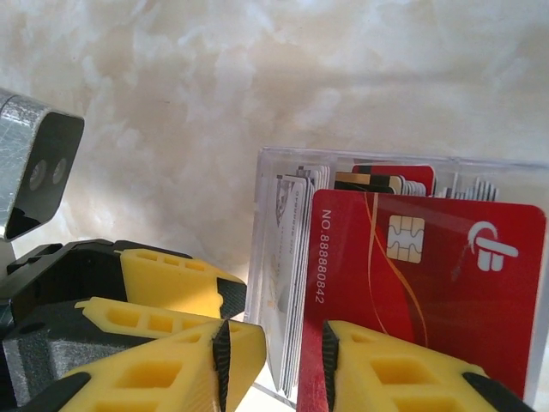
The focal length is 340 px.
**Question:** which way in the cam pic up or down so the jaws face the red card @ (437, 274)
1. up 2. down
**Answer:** 1

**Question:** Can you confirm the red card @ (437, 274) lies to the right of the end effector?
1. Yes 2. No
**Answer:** 1

